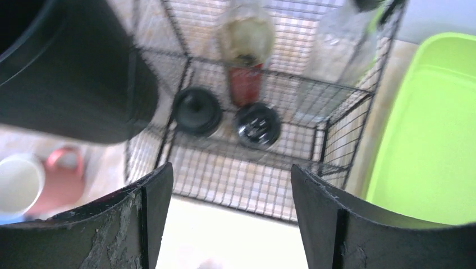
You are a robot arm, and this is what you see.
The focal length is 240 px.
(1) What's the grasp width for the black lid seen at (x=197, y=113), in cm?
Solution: Approximately 6.0 cm
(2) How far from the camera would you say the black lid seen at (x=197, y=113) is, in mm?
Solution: Approximately 287 mm
